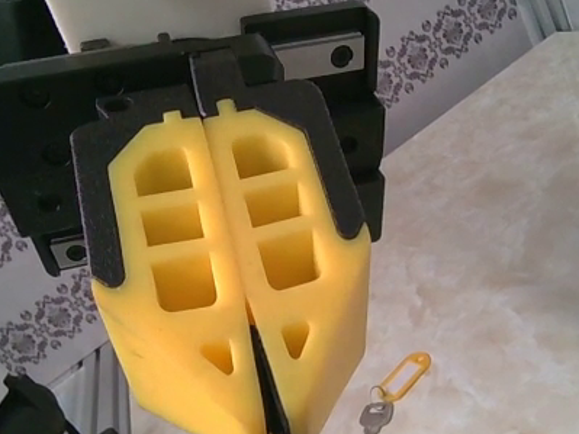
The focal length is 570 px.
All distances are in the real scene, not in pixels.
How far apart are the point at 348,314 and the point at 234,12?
3.30 inches

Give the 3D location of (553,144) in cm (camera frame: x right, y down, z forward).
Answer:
(25.7, -7.0, 56.5)

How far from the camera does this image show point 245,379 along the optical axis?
9.3 centimetres

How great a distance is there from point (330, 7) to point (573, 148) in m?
0.46

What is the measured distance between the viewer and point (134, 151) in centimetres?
11.5

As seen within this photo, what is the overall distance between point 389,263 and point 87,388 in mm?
409

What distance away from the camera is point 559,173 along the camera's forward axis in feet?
1.70

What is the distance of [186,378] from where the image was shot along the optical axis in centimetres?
9.3

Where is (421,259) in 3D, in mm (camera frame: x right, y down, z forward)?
(122, 39, 530)

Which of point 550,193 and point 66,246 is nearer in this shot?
point 66,246

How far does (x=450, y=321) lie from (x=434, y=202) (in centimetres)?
18.8

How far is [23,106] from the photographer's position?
0.13 metres

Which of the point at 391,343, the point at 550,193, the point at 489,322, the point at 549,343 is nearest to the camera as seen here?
the point at 549,343

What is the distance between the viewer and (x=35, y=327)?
73.8 cm

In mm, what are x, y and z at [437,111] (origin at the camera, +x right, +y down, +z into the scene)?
(209, -148, 823)

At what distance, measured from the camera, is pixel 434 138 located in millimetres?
725

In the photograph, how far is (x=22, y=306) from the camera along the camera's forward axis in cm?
72.6

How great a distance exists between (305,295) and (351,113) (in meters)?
0.07

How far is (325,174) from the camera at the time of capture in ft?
0.37

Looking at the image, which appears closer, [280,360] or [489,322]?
[280,360]

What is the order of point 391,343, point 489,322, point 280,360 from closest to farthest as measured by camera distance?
point 280,360 → point 489,322 → point 391,343

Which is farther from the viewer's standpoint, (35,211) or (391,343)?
(391,343)

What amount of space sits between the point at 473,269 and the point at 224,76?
39.5cm
